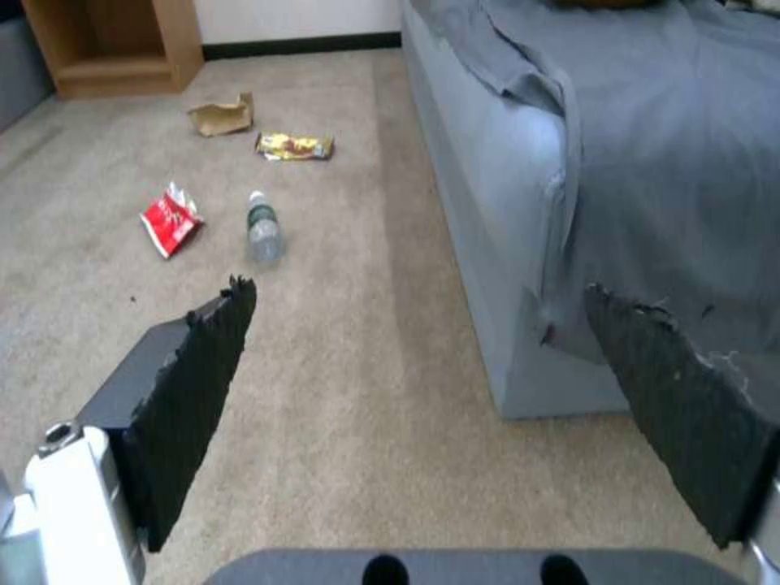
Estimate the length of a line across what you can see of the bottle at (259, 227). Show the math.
Actual span: about 5.3 cm
Edges: (247, 229), (278, 225)
Span in the image = sqrt((278 - 247)^2 + (229 - 225)^2) = 31 px
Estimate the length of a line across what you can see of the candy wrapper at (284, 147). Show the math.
Actual span: about 20.4 cm
Edges: (256, 146), (332, 149)
Span in the image = sqrt((332 - 256)^2 + (149 - 146)^2) = 76 px
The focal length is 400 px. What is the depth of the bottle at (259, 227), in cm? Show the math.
Distance = focal length * actual span / span in the image = 400 * 5.3 / 31 = 68.4 cm
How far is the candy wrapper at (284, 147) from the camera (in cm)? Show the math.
Distance = focal length * actual span / span in the image = 400 * 20.4 / 76 = 107.4 cm
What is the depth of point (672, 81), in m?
0.352
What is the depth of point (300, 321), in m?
0.643
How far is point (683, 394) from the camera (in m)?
0.087
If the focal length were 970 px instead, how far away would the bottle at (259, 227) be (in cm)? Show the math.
Distance = focal length * actual span / span in the image = 970 * 5.3 / 31 = 165.8 cm
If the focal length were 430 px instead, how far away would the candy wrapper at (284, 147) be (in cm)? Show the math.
Distance = focal length * actual span / span in the image = 430 * 20.4 / 76 = 115.4 cm
